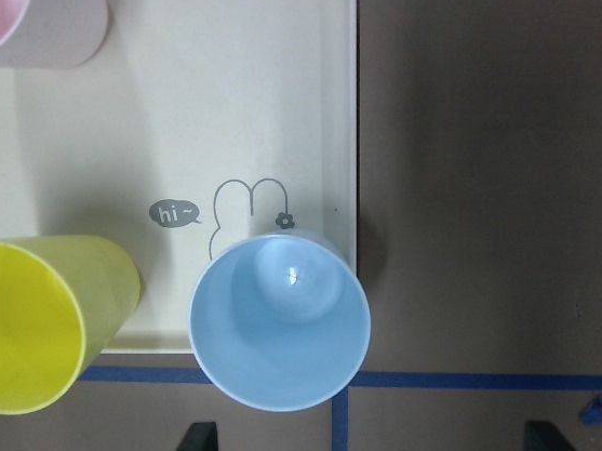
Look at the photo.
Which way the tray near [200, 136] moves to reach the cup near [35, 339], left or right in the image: left.
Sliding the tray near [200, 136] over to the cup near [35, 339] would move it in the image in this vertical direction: down.
